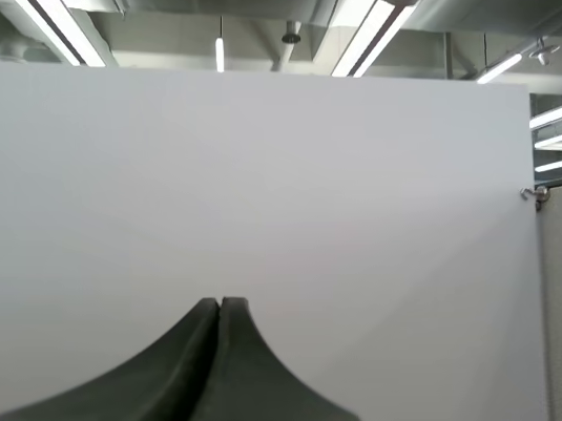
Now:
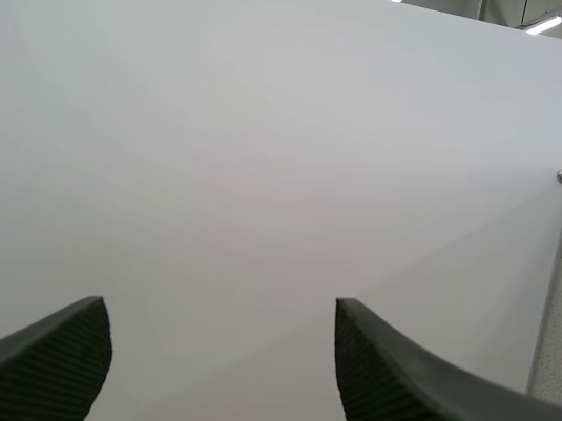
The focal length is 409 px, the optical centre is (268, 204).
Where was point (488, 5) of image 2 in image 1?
[453, 54]
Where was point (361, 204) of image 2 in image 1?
[351, 246]
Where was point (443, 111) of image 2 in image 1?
[406, 156]
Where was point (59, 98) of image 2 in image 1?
[81, 197]
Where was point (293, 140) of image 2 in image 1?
[282, 201]
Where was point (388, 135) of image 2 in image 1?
[363, 184]
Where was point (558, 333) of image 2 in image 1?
[559, 337]
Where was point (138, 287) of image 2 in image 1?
hidden
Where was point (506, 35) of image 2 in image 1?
[445, 86]
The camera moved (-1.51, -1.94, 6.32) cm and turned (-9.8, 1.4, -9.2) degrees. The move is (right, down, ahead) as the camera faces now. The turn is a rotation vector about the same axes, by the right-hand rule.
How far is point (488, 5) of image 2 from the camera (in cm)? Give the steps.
Same point in image 1: (453, 54)
Lens distortion: small
Corrected for the turn = (453, 54) rotated by (9.8, -1.4, 9.2) degrees = (483, 5)
Parallax in x = 483 - 488 = -5 px, too small to triangulate
Depth by eye: about 368.9 cm
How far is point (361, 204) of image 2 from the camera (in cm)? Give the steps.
Same point in image 1: (351, 246)
Lens distortion: small
Corrected for the turn = (351, 246) rotated by (9.8, -1.4, 9.2) degrees = (338, 188)
Parallax in x = 338 - 361 = -23 px
Pixels from centre = 338 - 268 = 70 px
Depth = (focal length * move right - pixels from centre * move ahead) / parallax = (409 * (-1.51) - 70 * 6.32) / (-23) = (-617.59 - 442.4) / (-23) = -1059.99 / (-23) = 46.1 cm
